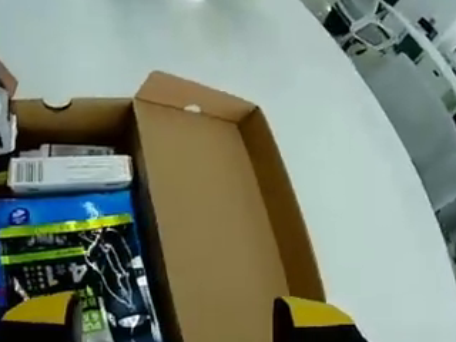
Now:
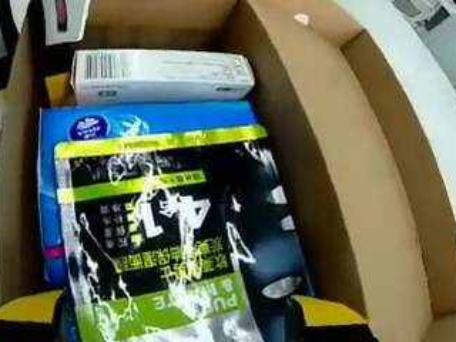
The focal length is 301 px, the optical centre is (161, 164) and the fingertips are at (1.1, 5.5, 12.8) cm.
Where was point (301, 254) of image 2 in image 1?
[150, 301]
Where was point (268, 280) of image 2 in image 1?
[124, 315]
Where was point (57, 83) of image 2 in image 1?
[1, 178]
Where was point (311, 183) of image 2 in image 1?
[157, 256]
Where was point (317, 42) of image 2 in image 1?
[208, 126]
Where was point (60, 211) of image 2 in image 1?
[2, 268]
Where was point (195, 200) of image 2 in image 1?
[78, 265]
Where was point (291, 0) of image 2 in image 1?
[179, 97]
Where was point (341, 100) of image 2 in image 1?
[215, 179]
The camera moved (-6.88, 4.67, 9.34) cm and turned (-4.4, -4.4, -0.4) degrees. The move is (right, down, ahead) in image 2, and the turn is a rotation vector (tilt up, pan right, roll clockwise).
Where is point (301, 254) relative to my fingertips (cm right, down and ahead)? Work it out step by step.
Match in image 1: (150, 301)
Lens distortion: too large to triangulate
Depth by eye: about 14.9 cm
Right of the camera: about 7.7 cm
Down from the camera: about 5.0 cm
Offset = (right, down, depth) - fingertips = (7.7, 5.0, 14.9) - (1.1, 5.5, 12.8) = (6.6, -0.5, 2.1) cm
If I closed now, would that point be between the fingertips? no
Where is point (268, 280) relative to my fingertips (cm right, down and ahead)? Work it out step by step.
Match in image 1: (124, 315)
Lens distortion: too large to triangulate
Depth by eye: about 13.9 cm
Right of the camera: about 5.4 cm
Down from the camera: about 5.9 cm
Offset = (right, down, depth) - fingertips = (5.4, 5.9, 13.9) - (1.1, 5.5, 12.8) = (4.3, 0.4, 1.1) cm
If I closed now, would that point be between the fingertips? maybe
